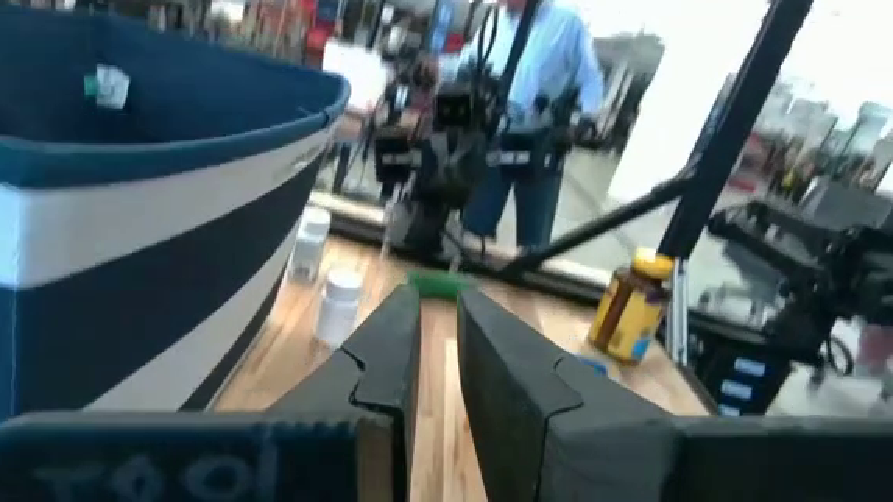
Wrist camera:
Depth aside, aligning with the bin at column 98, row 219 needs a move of 9.6 cm left and 0.8 cm up.
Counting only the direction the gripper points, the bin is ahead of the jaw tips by 3.9 cm.
